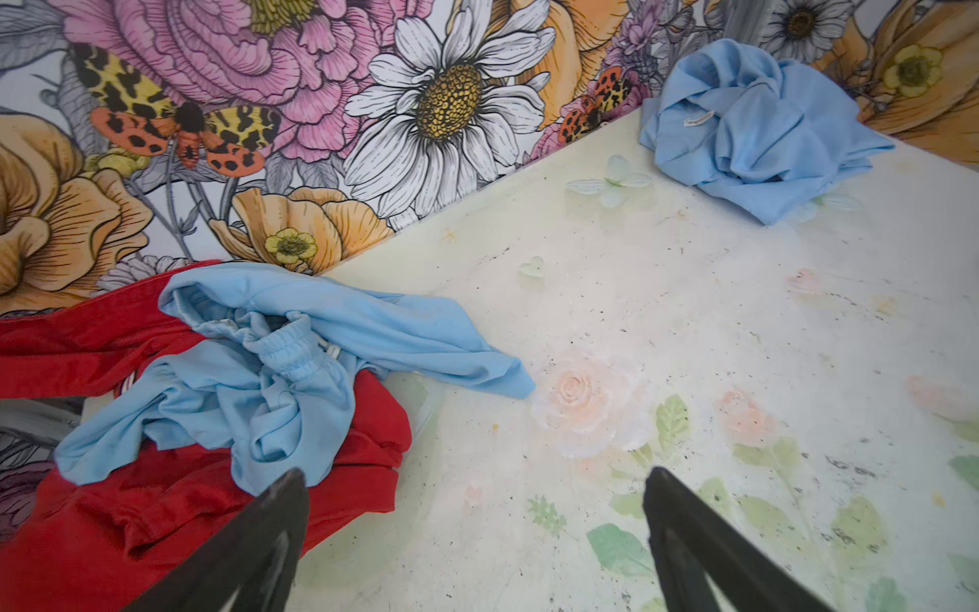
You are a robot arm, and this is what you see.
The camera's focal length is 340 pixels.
**Question:** Before approaching the red garment at pixel (x=105, y=529), how far must I move horizontally and vertically to be lined up (centimeters)? Number only. Count right and down as positive.
**Answer:** [-24.5, 14.4]

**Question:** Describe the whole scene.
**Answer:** A pale surface with faded flowers and green leaves meets a boldly patterned backdrop of large flowers and moths. A light blue fabric item rests on red fabric at the left, and another crumpled light blue one sits alone at the upper right. Two dark, blurry gripper fingers reach in from the bottom.

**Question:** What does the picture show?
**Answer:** Crumpled light blue and red fabric items lie on a pale floral surface, with a gripper's dark fingers at the bottom edge.

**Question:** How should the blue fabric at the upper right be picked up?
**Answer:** Pinch a raised fold and lift gently.

